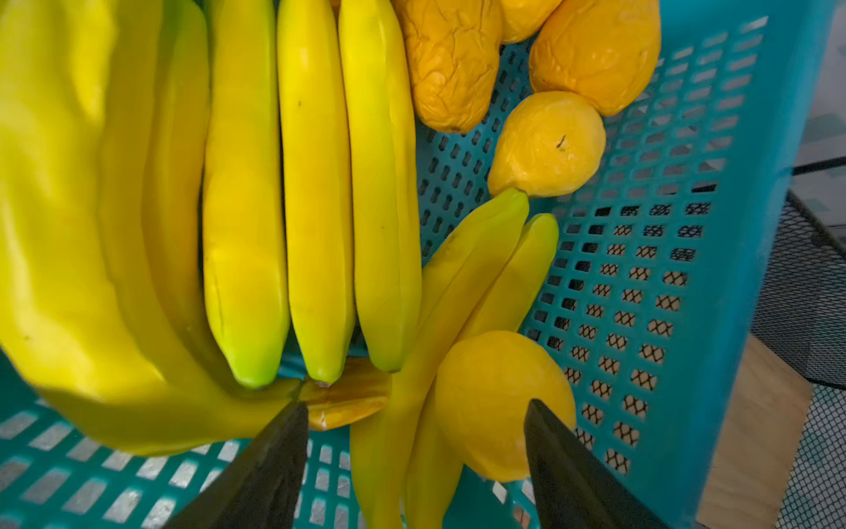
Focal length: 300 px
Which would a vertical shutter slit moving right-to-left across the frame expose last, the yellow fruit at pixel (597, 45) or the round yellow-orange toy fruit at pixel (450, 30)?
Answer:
the round yellow-orange toy fruit
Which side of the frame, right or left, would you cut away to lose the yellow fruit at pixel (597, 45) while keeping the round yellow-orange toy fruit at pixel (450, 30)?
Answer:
right
